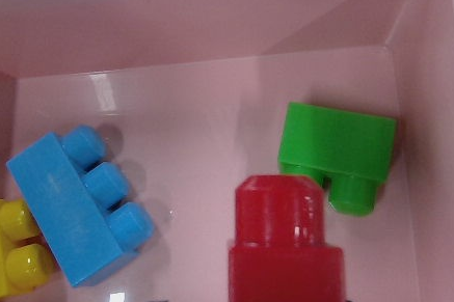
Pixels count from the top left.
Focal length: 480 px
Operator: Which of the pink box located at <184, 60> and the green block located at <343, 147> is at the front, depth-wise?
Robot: The green block
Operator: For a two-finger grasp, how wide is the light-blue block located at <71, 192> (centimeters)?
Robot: 6.0 cm
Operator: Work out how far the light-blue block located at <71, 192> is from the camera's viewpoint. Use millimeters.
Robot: 304 mm
